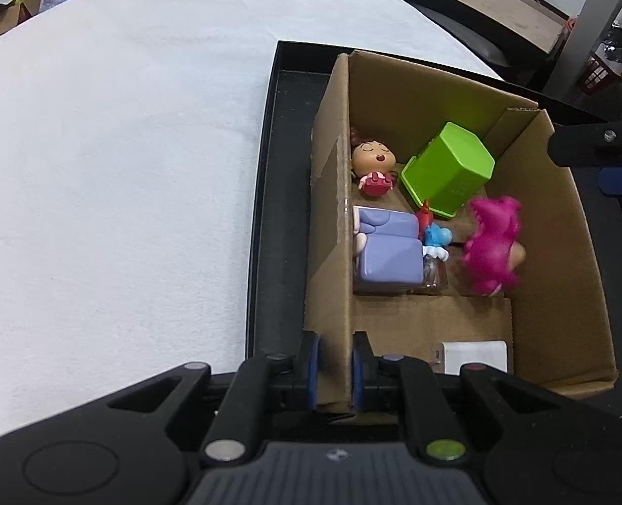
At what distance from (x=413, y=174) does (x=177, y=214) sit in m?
0.161

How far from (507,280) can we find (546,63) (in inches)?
16.36

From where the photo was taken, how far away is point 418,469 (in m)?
0.053

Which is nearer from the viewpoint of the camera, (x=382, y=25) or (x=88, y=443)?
(x=88, y=443)

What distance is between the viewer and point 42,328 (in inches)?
7.51

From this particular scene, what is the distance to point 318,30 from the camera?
0.356 m

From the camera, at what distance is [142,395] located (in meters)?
0.080

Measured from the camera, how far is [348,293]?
13.3cm

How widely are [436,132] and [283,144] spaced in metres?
0.111

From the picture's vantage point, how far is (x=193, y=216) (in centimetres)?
24.1

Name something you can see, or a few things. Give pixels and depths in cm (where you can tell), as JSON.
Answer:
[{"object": "white charger", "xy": [474, 358]}, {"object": "green hexagonal container", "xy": [449, 169], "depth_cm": 21.9}, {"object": "black tray", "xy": [279, 217], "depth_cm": 24.6}, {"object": "purple block", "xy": [386, 247], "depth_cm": 19.6}, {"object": "cardboard box", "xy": [563, 267], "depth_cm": 18.5}]

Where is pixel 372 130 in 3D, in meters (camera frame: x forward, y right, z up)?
(0.240, 0.040, 0.082)

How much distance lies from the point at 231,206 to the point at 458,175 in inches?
5.86

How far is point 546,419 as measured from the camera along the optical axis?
5.9 cm

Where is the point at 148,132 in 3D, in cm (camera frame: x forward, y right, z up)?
(26.6, -12.9, 9.4)

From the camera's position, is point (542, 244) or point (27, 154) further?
point (27, 154)

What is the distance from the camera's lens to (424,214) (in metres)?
0.222

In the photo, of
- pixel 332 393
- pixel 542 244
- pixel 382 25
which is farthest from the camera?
pixel 382 25
